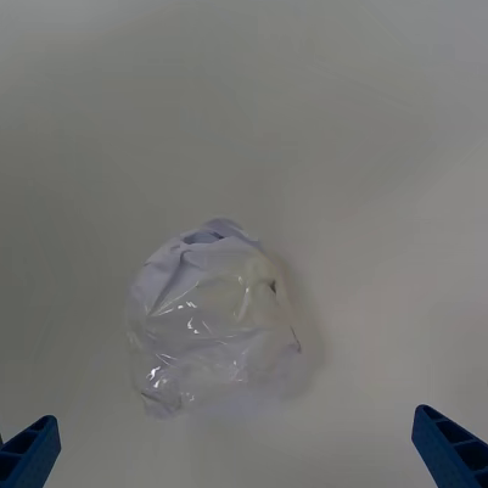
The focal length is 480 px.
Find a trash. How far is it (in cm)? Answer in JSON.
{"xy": [216, 317], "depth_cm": 17.1}
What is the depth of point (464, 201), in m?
0.23
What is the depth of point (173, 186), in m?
0.25
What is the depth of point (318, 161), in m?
0.24
